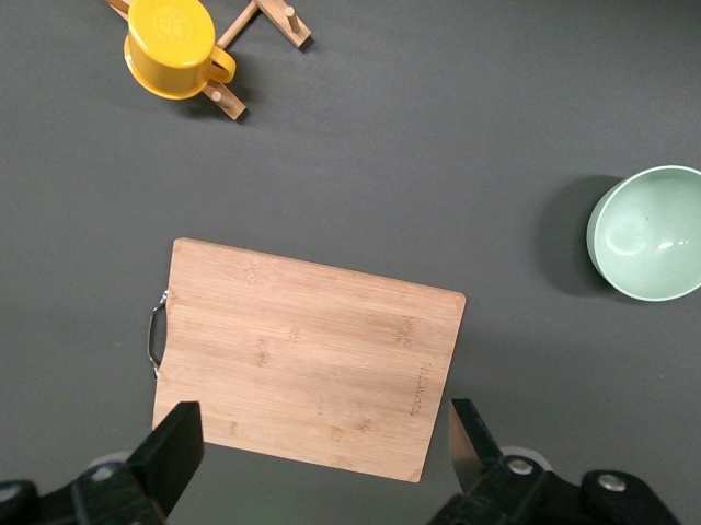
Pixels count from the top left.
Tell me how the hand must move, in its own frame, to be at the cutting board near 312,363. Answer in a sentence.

It's 38 millimeters to the left, 79 millimeters down and 326 millimeters forward in the gripper's frame.

